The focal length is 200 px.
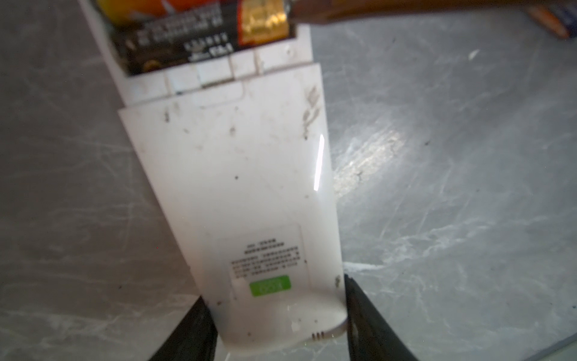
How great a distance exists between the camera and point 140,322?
100 mm

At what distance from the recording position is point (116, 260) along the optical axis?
0.282 feet

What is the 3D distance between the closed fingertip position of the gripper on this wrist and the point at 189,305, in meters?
0.045

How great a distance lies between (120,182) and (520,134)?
15.5 cm

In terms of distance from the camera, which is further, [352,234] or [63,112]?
[352,234]

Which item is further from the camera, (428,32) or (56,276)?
(56,276)

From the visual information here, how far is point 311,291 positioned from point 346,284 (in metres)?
0.023

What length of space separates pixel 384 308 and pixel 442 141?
0.087 metres

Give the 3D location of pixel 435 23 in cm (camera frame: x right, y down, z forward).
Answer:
(4.9, -4.5, 6.4)

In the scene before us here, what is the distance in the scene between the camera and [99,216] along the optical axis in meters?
0.078

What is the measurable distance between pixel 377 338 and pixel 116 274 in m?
0.106

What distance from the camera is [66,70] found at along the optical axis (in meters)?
0.061

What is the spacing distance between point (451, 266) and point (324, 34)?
119 mm

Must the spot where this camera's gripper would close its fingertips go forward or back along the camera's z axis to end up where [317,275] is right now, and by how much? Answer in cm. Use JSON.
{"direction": "back", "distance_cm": 2.0}

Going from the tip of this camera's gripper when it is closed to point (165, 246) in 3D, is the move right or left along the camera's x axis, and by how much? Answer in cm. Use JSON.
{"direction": "left", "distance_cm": 4.8}

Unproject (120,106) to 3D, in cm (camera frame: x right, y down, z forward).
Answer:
(-5.2, -2.1, 6.6)

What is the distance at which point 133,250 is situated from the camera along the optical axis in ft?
0.279

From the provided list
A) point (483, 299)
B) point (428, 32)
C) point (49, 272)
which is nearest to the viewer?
point (428, 32)

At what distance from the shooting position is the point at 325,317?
8.1 cm

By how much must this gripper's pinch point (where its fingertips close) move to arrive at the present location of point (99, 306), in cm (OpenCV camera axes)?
(-8.4, 0.6, 0.0)

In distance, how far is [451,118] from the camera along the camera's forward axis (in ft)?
0.248

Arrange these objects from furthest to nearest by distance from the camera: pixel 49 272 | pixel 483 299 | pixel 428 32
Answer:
pixel 483 299, pixel 49 272, pixel 428 32

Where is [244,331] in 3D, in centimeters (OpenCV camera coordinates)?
(-1.5, 5.8, 8.1)

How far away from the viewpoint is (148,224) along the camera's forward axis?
3.20 inches

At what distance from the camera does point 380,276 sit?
102 millimetres

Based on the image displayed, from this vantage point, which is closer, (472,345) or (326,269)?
(326,269)
